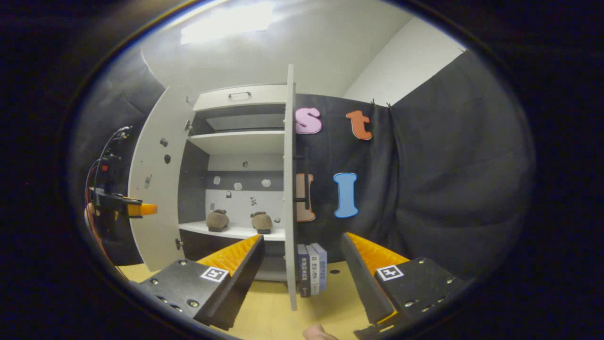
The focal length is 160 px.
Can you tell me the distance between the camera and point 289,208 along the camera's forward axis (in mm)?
261

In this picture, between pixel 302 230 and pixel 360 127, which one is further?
pixel 360 127

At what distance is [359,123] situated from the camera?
0.987 m

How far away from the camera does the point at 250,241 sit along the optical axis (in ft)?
0.411

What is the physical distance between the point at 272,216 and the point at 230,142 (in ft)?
1.555

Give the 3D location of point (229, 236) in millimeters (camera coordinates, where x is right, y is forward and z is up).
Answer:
(-275, 474, -268)

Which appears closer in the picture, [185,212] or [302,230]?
[185,212]

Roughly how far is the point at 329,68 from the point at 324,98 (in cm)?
105.6

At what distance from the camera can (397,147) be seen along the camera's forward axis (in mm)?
969

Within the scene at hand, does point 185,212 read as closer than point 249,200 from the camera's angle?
Yes

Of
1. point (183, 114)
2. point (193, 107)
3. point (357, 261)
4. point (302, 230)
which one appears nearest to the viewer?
point (357, 261)

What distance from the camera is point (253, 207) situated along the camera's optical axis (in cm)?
75.9

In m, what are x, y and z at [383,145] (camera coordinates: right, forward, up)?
(0.580, 0.963, 0.228)

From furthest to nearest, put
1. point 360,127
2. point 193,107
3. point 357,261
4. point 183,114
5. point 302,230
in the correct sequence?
point 360,127
point 302,230
point 193,107
point 183,114
point 357,261

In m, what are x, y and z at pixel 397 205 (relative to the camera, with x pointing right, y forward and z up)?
(0.665, 0.904, -0.257)

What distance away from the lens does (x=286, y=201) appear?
0.857ft

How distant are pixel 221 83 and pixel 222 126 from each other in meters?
1.404

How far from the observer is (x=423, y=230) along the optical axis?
63.3 cm

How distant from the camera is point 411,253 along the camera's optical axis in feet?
2.152

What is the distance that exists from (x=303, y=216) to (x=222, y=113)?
2.573ft

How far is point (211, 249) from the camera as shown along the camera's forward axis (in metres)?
0.648

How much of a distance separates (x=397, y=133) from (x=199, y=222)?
145.9 cm

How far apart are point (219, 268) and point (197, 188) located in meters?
0.768
